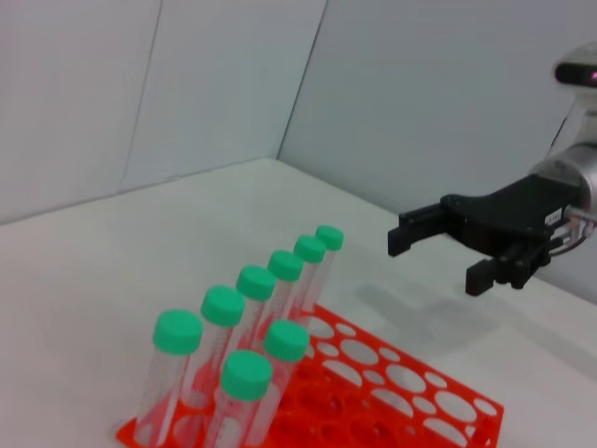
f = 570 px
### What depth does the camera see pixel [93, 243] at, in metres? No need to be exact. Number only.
0.52

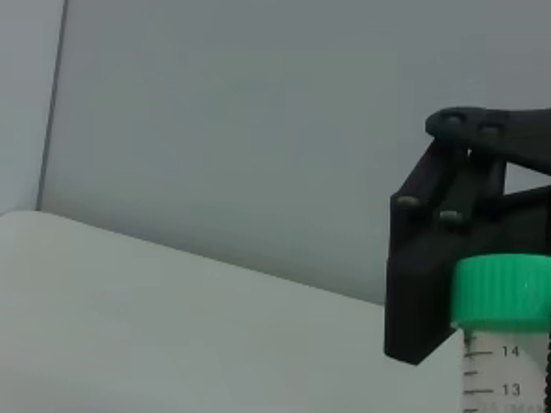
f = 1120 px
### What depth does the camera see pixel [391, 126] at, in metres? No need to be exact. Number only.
0.76

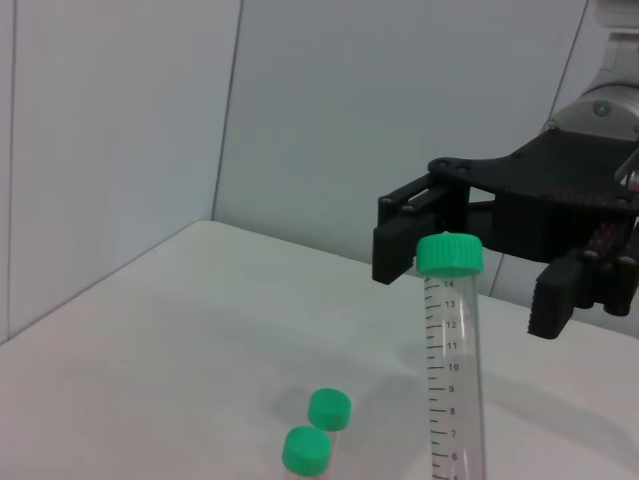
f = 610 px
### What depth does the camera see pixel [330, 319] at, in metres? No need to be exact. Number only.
0.62

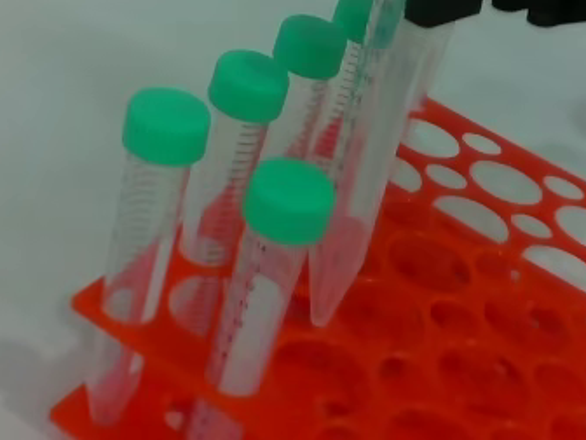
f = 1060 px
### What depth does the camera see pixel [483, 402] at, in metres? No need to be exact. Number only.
0.31

